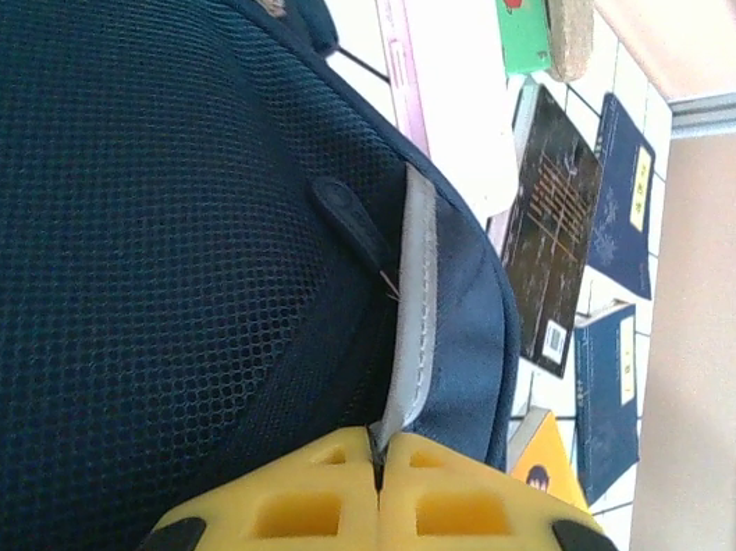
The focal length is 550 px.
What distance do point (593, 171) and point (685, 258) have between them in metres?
0.33

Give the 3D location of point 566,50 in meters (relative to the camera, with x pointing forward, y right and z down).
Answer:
(0.429, 0.158, -0.178)

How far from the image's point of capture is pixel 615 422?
1.923ft

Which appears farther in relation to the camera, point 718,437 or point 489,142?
point 718,437

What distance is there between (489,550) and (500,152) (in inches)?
13.16

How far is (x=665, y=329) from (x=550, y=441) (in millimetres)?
379

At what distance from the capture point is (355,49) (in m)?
0.30

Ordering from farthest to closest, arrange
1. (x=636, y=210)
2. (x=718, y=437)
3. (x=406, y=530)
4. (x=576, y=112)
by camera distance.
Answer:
1. (x=718, y=437)
2. (x=636, y=210)
3. (x=576, y=112)
4. (x=406, y=530)

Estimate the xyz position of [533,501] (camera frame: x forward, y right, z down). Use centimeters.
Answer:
(6.9, 2.1, 2.8)

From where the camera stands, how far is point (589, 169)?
505mm

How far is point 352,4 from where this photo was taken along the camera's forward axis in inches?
11.89

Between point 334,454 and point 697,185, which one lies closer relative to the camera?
point 334,454

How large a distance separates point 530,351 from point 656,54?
1.422 ft

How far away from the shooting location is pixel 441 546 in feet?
0.20

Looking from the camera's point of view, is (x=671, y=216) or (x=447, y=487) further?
(x=671, y=216)

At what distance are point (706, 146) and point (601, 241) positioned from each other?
35.3cm

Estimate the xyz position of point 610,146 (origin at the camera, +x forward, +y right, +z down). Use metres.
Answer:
(0.552, 0.245, -0.130)

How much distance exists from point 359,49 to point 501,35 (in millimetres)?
133

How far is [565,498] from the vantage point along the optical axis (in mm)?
496

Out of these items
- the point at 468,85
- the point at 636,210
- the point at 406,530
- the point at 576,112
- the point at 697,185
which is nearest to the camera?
the point at 406,530

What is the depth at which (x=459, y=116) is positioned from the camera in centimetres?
33.4

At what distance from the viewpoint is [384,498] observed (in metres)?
0.07

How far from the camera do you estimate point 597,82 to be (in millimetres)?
544
